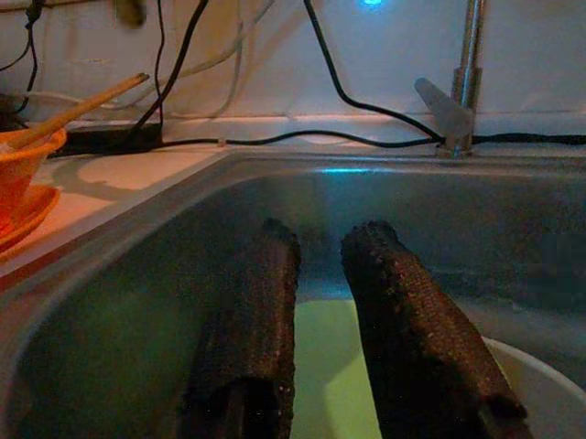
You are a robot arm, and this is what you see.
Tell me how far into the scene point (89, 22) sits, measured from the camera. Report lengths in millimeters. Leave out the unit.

505

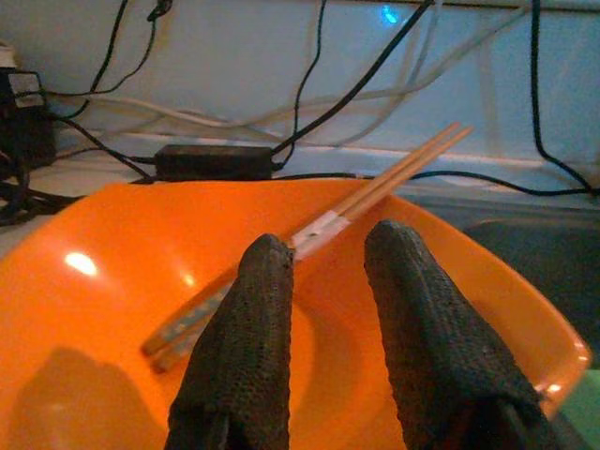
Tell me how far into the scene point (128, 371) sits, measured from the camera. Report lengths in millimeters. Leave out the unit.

169

